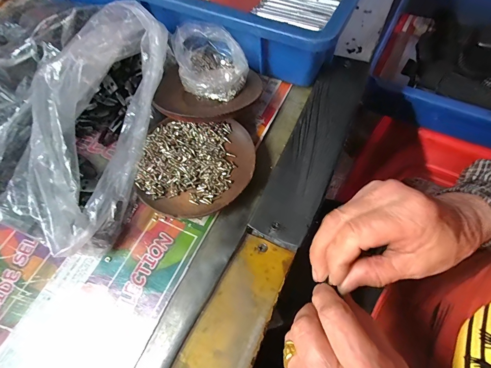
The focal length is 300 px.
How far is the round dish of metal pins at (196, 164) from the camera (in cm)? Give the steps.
Endpoints: (137, 168), (254, 168)
Real size ≈ 11.2 cm
Size in pixels = 254 - 137 = 117 px
Distance = focal length · real size / size in pixels = 300 · 11.2 / 117 = 28.7 cm
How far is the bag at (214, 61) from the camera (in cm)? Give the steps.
Endpoints: (210, 23), (210, 99)
Real size ≈ 8.2 cm
Size in pixels = 99 - 23 = 76 px
Distance = focal length · real size / size in pixels = 300 · 8.2 / 76 = 32.4 cm
